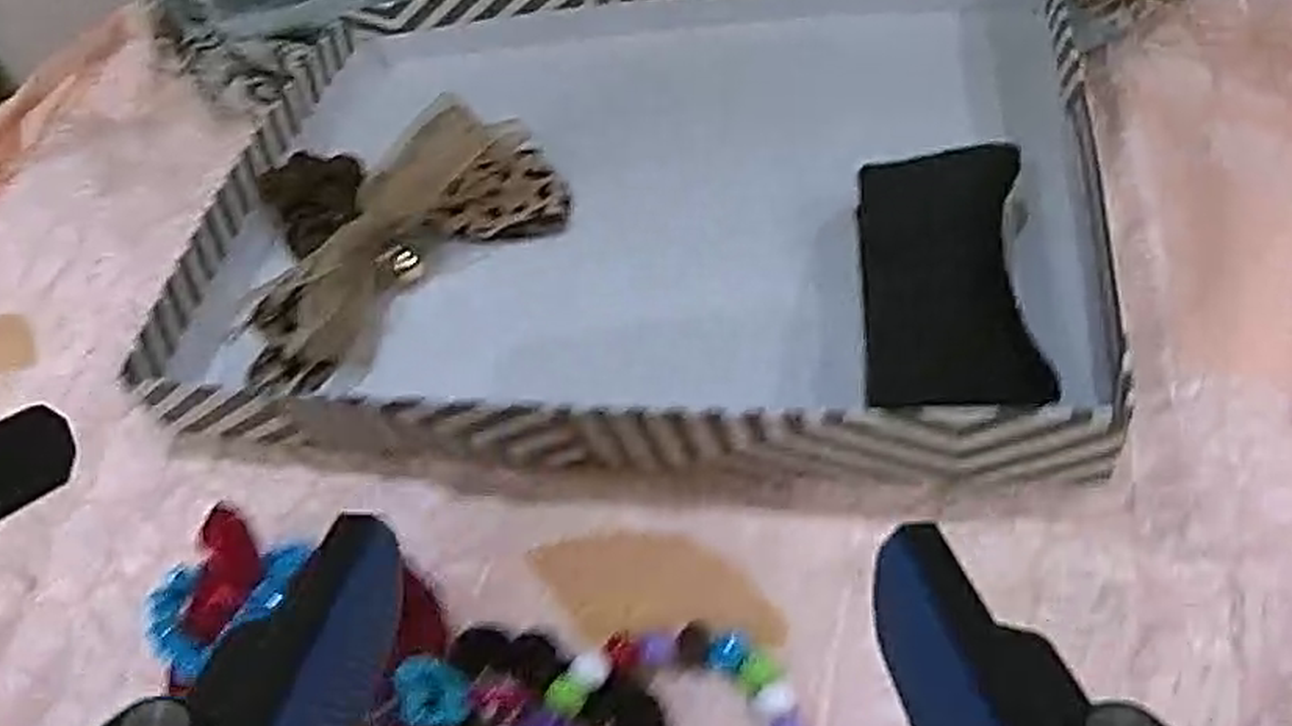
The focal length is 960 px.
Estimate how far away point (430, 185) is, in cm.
34.1
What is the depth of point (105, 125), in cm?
52.2
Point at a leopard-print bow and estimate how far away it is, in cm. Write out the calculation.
Location: (362, 232)
Endpoints: (253, 301), (520, 133)
Span in pixels = √((520 − 253)² + (301 − 133)²) = 315 px
Actual span ≈ 11.7 cm
Distance = focal length × actual span ÷ span in pixels = 960 × 11.7 ÷ 315 = 35.7 cm
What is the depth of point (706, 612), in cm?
24.0
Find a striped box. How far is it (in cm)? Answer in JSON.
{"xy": [953, 445], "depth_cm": 22.6}
